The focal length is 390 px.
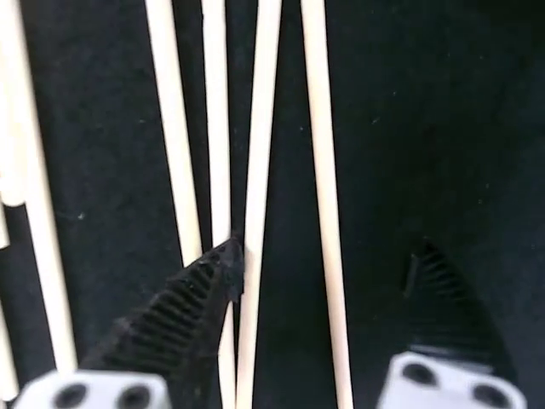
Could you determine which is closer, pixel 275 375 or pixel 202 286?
pixel 202 286

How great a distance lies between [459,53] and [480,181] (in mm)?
43

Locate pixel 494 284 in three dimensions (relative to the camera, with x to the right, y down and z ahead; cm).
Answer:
(8.5, 3.2, 14.6)

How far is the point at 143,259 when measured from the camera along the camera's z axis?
0.118 m

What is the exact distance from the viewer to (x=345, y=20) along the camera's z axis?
4.22 inches

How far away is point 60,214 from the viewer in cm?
11.0

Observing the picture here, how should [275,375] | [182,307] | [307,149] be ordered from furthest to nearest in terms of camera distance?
[275,375], [307,149], [182,307]

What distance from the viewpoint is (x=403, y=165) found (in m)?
0.124

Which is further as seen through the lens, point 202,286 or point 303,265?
point 303,265

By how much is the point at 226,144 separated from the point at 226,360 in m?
0.075

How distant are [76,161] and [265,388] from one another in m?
0.101

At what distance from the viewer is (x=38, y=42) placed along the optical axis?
0.096m

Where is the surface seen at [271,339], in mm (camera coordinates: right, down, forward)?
(1, 49, 135)

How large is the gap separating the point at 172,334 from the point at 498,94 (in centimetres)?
11.9

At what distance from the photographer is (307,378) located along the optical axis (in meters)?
0.143

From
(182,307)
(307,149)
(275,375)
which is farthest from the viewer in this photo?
(275,375)

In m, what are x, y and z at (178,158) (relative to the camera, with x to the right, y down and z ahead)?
(-0.025, -0.012, 0.110)

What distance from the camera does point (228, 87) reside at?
0.352ft

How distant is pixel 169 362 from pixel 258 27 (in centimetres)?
8.5

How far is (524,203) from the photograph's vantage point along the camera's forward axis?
0.450ft

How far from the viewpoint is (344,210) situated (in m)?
0.125

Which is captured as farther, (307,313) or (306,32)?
(307,313)

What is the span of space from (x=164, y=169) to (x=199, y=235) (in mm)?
23
